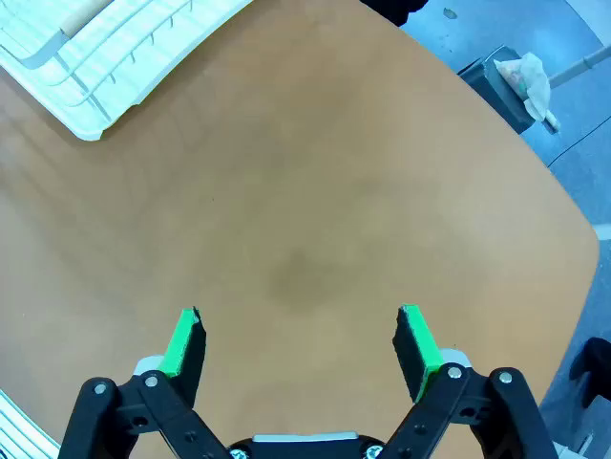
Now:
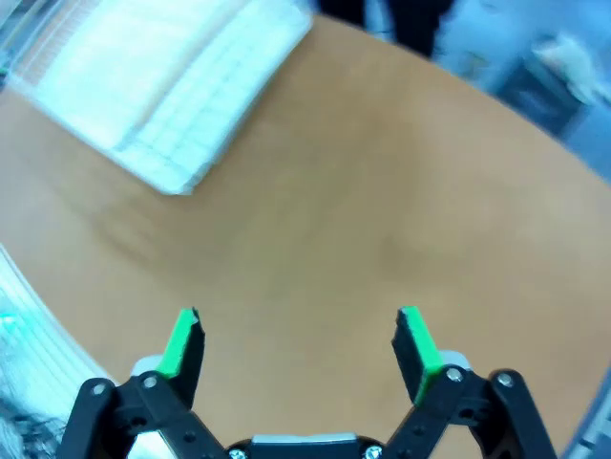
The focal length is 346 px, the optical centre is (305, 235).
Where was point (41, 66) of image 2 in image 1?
out of view
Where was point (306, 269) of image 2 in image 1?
[243, 252]
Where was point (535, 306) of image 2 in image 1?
[495, 316]
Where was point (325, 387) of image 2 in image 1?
[257, 398]
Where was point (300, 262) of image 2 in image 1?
[236, 243]
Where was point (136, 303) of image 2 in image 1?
[31, 277]
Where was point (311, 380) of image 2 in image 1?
[241, 389]
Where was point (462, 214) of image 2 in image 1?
[429, 207]
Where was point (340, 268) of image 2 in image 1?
[285, 254]
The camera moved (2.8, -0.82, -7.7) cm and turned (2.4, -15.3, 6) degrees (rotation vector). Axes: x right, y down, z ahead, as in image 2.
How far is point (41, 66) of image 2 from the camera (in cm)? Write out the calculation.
In image 1: out of view, so can't triangulate
Depth ≈ 49.0 cm
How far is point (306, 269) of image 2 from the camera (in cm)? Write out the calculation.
In image 1: (243, 252)
Lens distortion: small
Corrected for the turn = (243, 252) rotated by (-2.4, 15.3, -6) degrees = (339, 268)
Disparity in x = 339 - 306 = 33 px
Pixels from centre = 339 - 305 = 34 px
Depth = (focal length · move right - pixels from centre · move ahead) / disparity = (346 · 2.8 - 34 · (-7.7)) / 33 = (968.8 - (-261.8)) / 33 = 1230.6 / 33 = 37.3 cm
